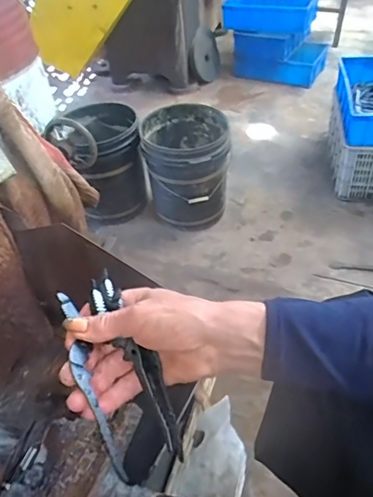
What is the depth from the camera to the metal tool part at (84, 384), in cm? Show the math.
Edges: (66, 294), (121, 481)
Real span across the view ≈ 15.9 cm
Span in the image = √((121 − 66)² + (481 − 294)²) = 195 px
Focal length ≈ 450 px
Distance from the camera = focal length × real span ÷ span in the image = 450 × 15.9 ÷ 195 = 36.7 cm
